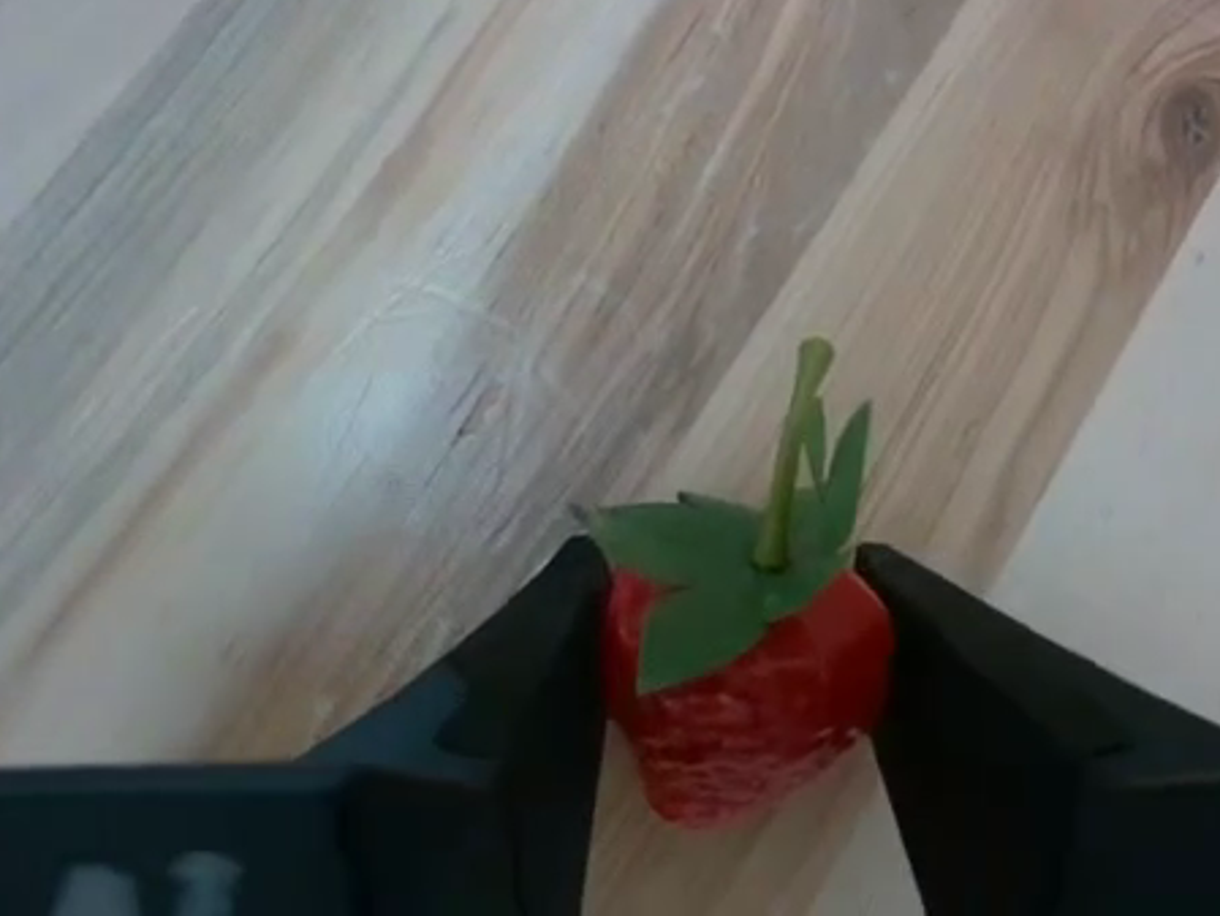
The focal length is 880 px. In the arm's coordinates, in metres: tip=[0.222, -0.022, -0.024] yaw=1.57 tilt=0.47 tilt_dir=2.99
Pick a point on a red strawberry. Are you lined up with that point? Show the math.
Red strawberry: at (745, 678)
Spot straight below the gripper: (729, 589)
Error right in the image ≈ -0.003 m
Error up in the image ≈ -0.006 m
Image right, in the arm's axes = (cos(yaw), sin(yaw)) = (cos(1.57), sin(1.57)) = (0.001, 1.000)
Image up, in the arm's axes = (-sin(yaw), cos(yaw)) = (-1.000, 0.001)
Move = error right × image right + error up × image up = -0.003 × (0.001, 1.000) + (-0.006) × (-1.000, 0.001) = (0.006, -0.003) m
New position = tip + move = (0.222, -0.022) + (0.006, -0.003) = (0.228, -0.025) m
Length of the move = √(0.006² + (-0.003)²) = 0.007 m
Lined up (within 0.02 m)? 0.007 < 0.02, so yes
